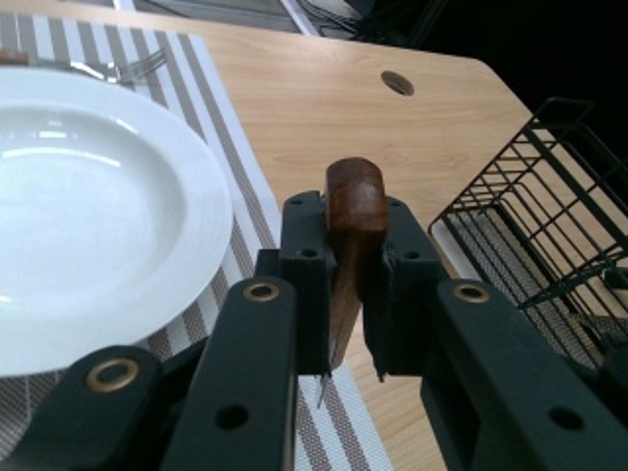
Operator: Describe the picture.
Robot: A black gripper holds a utensil with a wooden handle over a wooden table, with a white plate and a fork on a striped placemat to the left and a black wire basket to the right.
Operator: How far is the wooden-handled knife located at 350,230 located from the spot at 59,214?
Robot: 23.7 cm.
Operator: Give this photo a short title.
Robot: Gripper holding a wooden-handled utensil
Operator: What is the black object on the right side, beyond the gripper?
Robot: A wire basket
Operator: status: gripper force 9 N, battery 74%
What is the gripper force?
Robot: 9 N
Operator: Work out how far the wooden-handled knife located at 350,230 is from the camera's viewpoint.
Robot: 8.7 cm.
